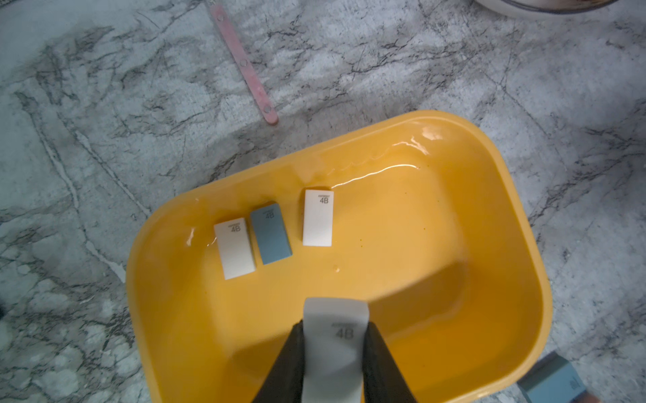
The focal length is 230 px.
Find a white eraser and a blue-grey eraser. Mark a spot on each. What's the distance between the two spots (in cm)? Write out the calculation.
White eraser: at (319, 199), depth ≈ 18.9 cm
Blue-grey eraser: at (267, 223), depth ≈ 18.7 cm
Difference across the image ≈ 4.7 cm
Depth difference = 18.9 − 18.7 = 0.2 cm
Distance = √(difference across the image² + depth difference²) = √(4.7² + 0.2²) = 4.7 cm
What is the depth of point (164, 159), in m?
0.202
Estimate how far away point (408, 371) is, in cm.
15.9
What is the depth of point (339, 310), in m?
0.079
